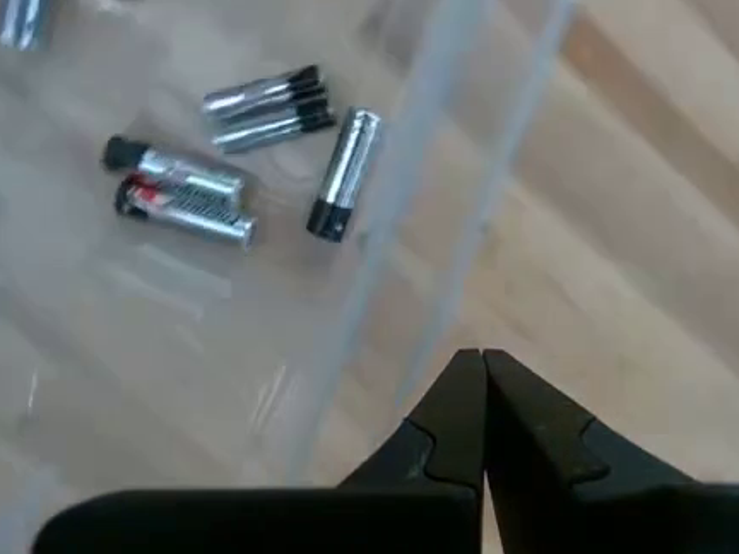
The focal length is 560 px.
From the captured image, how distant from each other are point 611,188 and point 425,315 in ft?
0.282

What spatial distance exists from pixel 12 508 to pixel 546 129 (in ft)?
0.892

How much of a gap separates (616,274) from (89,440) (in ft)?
0.740

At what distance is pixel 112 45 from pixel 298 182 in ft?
0.269

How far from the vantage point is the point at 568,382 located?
21.7cm

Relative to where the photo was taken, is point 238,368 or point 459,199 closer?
point 459,199

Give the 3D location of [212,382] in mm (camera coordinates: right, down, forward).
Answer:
(-62, 43, 234)

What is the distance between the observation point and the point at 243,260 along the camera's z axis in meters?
0.222

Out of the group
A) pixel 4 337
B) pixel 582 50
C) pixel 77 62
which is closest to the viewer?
pixel 582 50

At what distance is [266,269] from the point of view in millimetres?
222

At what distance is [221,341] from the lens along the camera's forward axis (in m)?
0.230

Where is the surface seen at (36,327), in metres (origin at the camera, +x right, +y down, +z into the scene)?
(-0.132, 0.020, 0.237)

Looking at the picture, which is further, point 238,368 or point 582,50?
point 238,368

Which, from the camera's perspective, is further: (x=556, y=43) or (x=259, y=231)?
(x=259, y=231)

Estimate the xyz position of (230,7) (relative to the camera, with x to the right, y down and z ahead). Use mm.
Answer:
(-49, -96, 205)

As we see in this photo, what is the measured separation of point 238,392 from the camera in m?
0.233

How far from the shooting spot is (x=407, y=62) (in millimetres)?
201

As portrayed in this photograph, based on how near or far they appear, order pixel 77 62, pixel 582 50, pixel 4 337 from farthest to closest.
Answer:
pixel 4 337 > pixel 77 62 > pixel 582 50

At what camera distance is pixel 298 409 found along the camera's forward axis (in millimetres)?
232

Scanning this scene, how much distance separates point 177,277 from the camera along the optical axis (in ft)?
0.743

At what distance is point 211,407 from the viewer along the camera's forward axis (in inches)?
9.29

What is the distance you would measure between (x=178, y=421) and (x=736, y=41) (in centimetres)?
26.1

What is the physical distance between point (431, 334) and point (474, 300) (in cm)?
2.2
